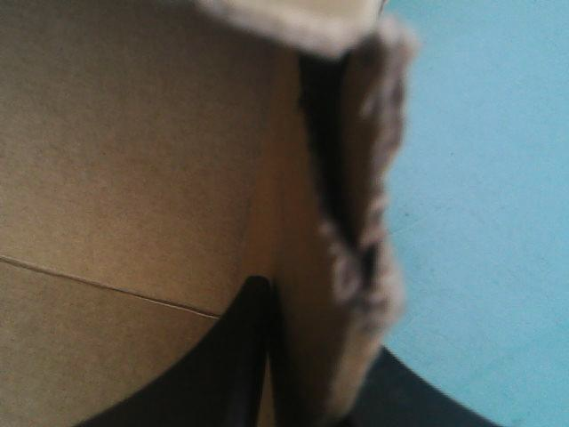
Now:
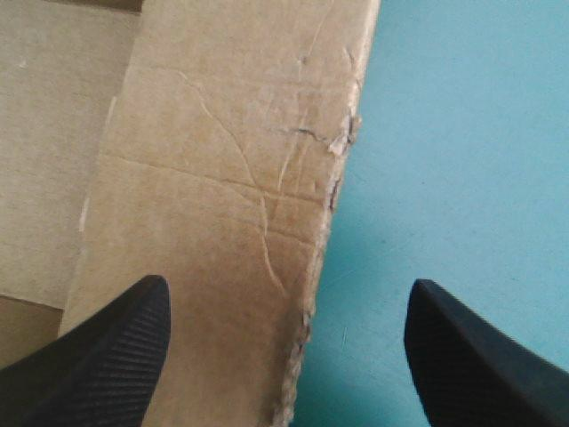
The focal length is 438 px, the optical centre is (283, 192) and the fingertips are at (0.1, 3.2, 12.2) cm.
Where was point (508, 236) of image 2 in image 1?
[538, 212]
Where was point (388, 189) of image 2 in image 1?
[415, 159]
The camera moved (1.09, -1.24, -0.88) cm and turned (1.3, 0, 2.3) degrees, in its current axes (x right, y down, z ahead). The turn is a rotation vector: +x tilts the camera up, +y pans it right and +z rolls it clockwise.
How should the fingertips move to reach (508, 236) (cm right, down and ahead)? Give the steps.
In image 1: (538, 212)
Lens distortion: small
Corrected for the turn = (538, 212) rotated by (-1.3, 0, -2.3) degrees = (539, 212)
Disparity in x = 539 - 508 = 31 px
Pixels from centre = 539 - 283 = 256 px
Depth = (focal length * move right - pixels from centre * move ahead) / disparity = (438 * 1.09 - 256 * (-0.88)) / 31 = (477.42 - (-225.28)) / 31 = 702.7 / 31 = 22.7 cm
Right of the camera = (x - centre x) * depth / focal length = (508 - 283) * 22.7 / 438 = 11.7 cm
Down from the camera = (y - centre y) * depth / focal length = (236 - 192) * 22.7 / 438 = 2.3 cm
From the fingertips = (right, down, depth) - fingertips = (11.7, 2.3, 22.7) - (0.1, 3.2, 12.2) = (11.6, -0.9, 10.5) cm
Between the fingers? no
